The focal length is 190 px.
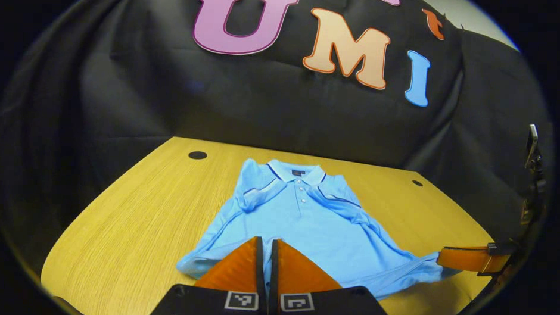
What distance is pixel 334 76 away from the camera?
53.5cm

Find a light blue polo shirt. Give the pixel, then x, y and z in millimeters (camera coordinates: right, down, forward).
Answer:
[307, 220], at (50, 130, 328)

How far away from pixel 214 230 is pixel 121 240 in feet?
0.498

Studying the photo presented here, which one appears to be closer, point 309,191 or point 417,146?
point 309,191

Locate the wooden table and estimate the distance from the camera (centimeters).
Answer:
(140, 226), 21.7 centimeters

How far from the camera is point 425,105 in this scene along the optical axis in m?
0.606

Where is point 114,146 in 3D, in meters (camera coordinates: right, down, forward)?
(-0.592, -0.056, 0.490)

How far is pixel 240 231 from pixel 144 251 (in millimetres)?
154

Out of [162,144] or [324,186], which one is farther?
[162,144]

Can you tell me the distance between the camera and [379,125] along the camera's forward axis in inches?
24.50

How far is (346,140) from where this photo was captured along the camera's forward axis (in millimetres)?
638

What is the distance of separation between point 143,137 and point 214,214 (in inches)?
18.19

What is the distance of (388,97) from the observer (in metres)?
0.581

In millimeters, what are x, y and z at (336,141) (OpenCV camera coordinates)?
(195, -64, 638)

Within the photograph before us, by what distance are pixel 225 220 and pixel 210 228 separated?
0.032 meters

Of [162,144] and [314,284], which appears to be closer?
[314,284]

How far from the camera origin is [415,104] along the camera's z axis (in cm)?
60.6

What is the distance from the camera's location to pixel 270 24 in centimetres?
44.3

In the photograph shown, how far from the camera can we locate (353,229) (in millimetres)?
312
